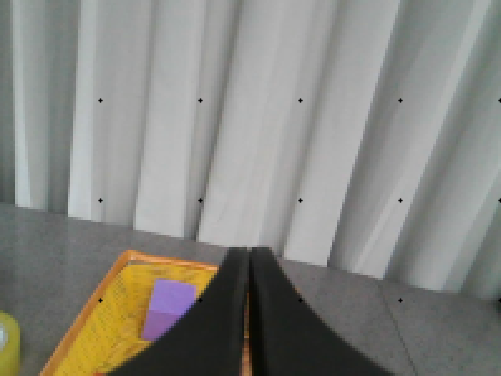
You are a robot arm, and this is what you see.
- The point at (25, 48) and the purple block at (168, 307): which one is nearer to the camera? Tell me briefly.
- The purple block at (168, 307) is in front.
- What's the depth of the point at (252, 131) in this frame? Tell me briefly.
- I'd say 71.3cm.
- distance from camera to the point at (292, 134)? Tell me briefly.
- Close to 74.7cm.
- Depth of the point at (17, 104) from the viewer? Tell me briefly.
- Its depth is about 71.0cm.
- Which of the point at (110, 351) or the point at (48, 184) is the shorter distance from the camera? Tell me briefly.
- It looks like the point at (110, 351) is nearer.
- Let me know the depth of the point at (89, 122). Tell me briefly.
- The point at (89, 122) sits about 72.2cm away.
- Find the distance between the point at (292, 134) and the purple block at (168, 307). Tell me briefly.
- They're about 38.7cm apart.
